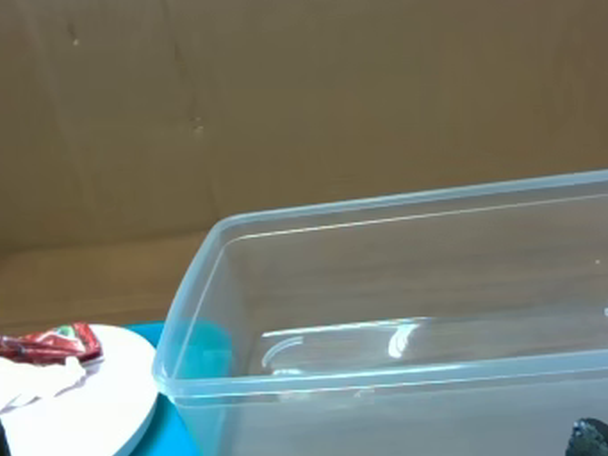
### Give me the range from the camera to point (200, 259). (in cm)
35.8

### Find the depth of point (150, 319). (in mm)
497

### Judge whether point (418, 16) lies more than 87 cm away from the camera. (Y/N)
N

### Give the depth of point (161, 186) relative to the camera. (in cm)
63.3

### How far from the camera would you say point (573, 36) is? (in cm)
54.3

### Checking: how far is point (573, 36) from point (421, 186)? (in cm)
19.7

